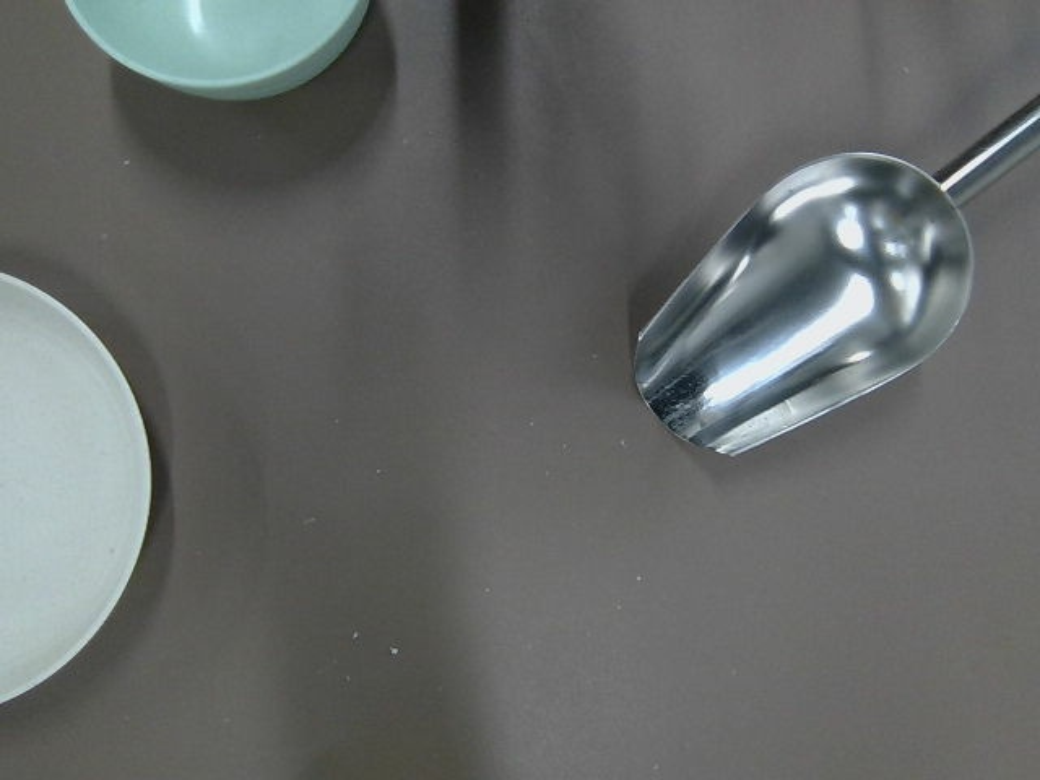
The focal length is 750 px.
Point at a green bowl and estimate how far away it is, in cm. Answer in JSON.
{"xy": [220, 39], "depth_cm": 35.5}
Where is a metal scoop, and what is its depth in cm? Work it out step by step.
Location: (805, 301)
Edges: (801, 168), (904, 375)
Span in the image = sqrt((904 - 801)^2 + (375 - 168)^2) = 231 px
Physical span: about 10.0 cm
Depth = focal length * physical span / span in the image = 750 * 10.0 / 231 = 32.5 cm
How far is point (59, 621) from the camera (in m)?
0.344
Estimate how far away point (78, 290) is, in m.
0.356
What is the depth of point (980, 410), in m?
0.354
